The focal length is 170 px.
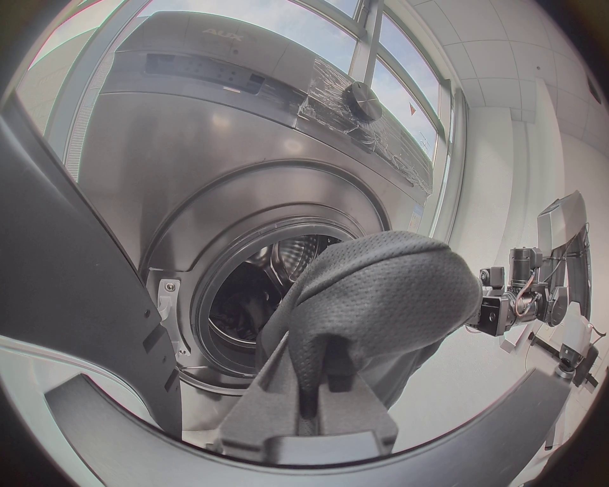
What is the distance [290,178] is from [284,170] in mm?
12

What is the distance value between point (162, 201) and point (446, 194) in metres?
2.43

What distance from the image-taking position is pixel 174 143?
0.11 metres

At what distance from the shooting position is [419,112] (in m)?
1.19

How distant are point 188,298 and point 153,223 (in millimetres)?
91

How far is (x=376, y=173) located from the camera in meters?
0.23

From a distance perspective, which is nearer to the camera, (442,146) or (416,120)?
(416,120)

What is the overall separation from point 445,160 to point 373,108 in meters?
2.29

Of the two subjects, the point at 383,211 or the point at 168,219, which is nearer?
the point at 168,219

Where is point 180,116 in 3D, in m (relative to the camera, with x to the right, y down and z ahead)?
(-0.108, -0.111, 0.100)

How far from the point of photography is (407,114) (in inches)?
41.80

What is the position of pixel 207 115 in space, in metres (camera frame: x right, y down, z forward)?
(-0.086, -0.113, 0.111)

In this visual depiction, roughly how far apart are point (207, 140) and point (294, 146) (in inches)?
3.41

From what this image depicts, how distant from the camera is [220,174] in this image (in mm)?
138

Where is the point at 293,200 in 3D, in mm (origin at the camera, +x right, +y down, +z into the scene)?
(-11, -49, 190)

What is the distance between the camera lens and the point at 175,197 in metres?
0.12

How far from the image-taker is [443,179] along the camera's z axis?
1.55 m

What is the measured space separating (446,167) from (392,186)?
2230mm

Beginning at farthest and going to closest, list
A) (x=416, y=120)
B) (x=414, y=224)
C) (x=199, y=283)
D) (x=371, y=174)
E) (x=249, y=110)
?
(x=416, y=120) → (x=414, y=224) → (x=371, y=174) → (x=199, y=283) → (x=249, y=110)

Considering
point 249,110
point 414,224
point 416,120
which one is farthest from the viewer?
point 416,120

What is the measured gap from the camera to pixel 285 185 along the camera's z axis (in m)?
0.18

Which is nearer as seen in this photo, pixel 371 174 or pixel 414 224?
pixel 371 174

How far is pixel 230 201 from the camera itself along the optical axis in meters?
0.15
